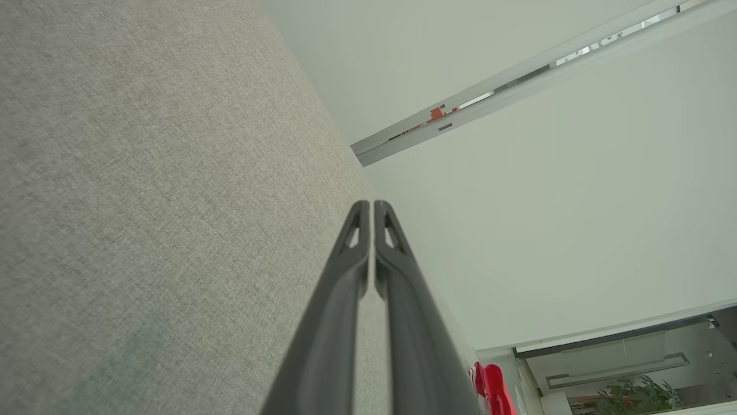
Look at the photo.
Query: Who is nearer to the camera, point (x=496, y=148) or point (x=146, y=30)?
Result: point (x=146, y=30)
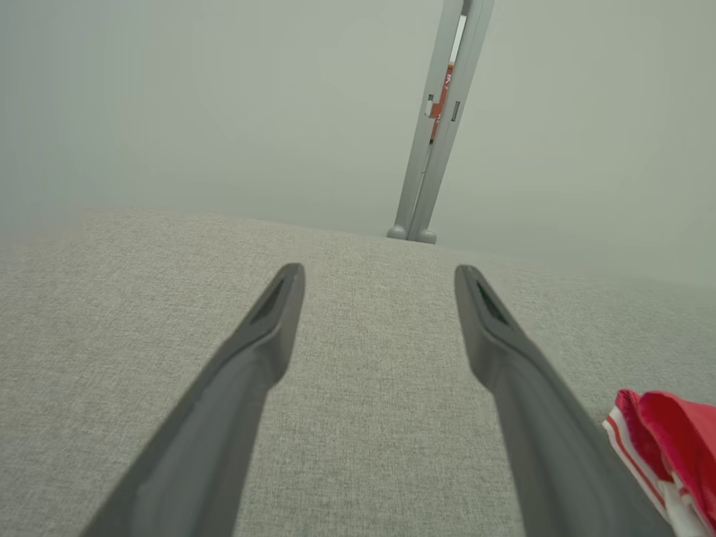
Query: Who is nearer to the camera, point (x=652, y=310) or point (x=654, y=98)?
Result: point (x=652, y=310)
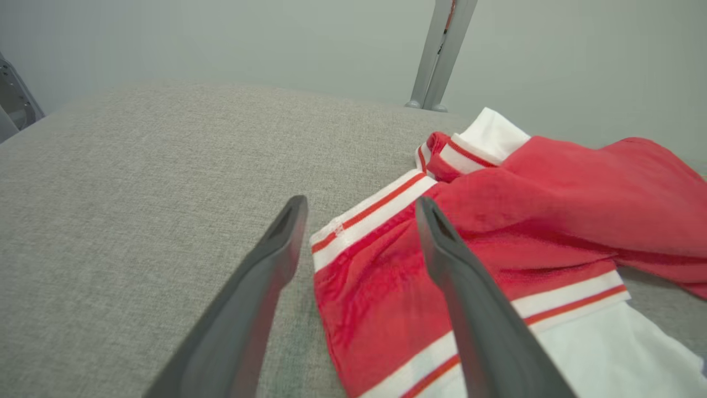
Query: Who is nearer to the camera, point (x=62, y=289) or point (x=521, y=384)?
Result: point (x=521, y=384)
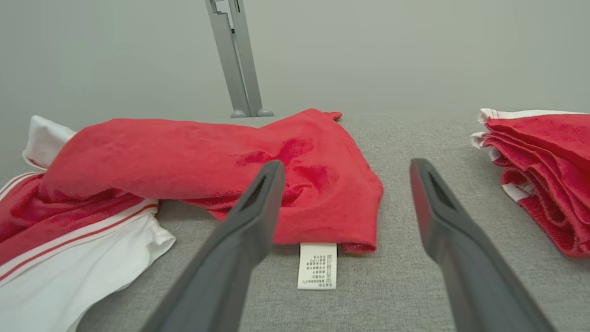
Query: Who is nearer to the camera, point (x=147, y=213) or point (x=213, y=81)?
Result: point (x=147, y=213)
